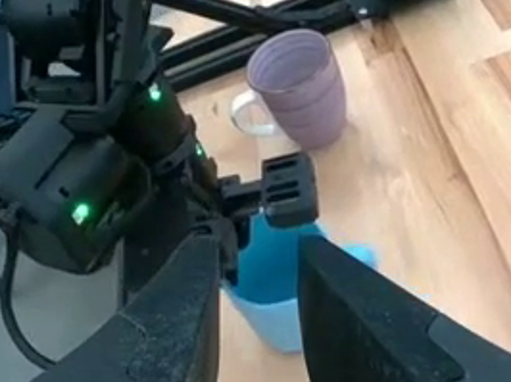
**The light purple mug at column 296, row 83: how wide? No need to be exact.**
Around 10 cm

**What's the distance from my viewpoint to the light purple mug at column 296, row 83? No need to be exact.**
Around 62 cm

